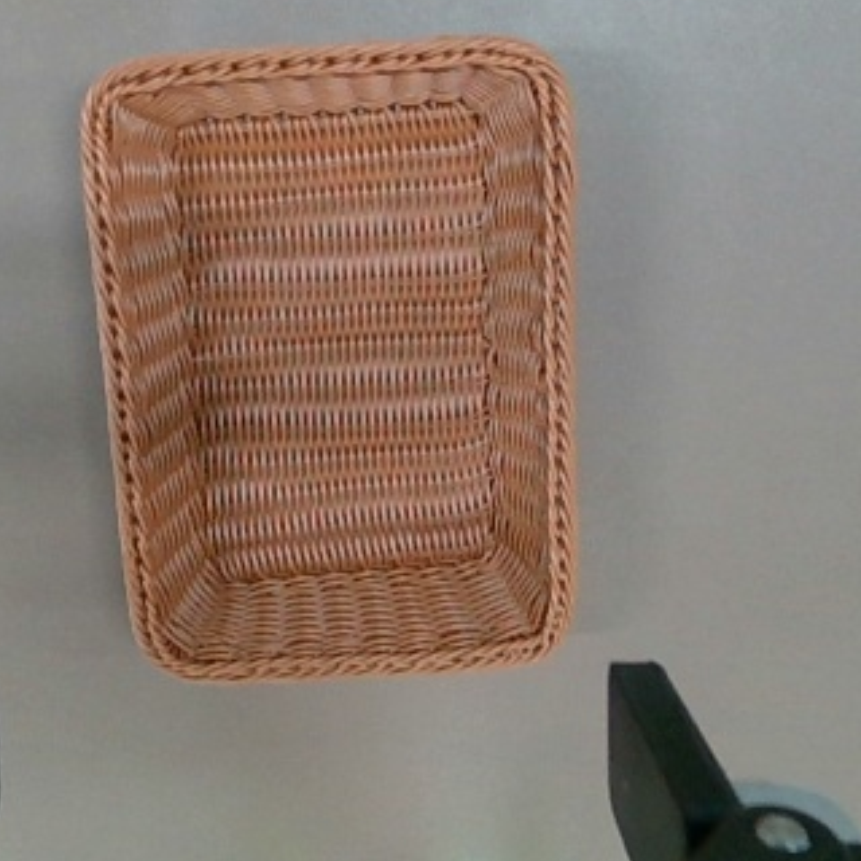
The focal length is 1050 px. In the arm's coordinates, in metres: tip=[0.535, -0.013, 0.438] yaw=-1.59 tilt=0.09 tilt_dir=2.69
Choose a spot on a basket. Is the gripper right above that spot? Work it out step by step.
Basket: pixel (332, 246)
Where the gripper would land: (373, 263)
Offset right in the image ≈ -0.023 m
Offset up in the image ≈ 0.011 m
Image right, in the arm's axes = (cos(yaw), sin(yaw)) = (cos(-1.59), sin(-1.59)) = (-0.019, -1.000)
Image up, in the arm's axes = (-sin(yaw), cos(yaw)) = (1.000, -0.019)
Move = offset right × image right + offset up × image up = -0.023 × (-0.019, -1.000) + 0.011 × (1.000, -0.019) = (0.011, 0.023) m
New position = tip + move = (0.535, -0.013) + (0.011, 0.023) = (0.546, 0.010) m
Length of the move = √(0.011² + 0.023²) = 0.025 m
Lined up (within 0.02 m)? 0.025 ≥ 0.02, so no
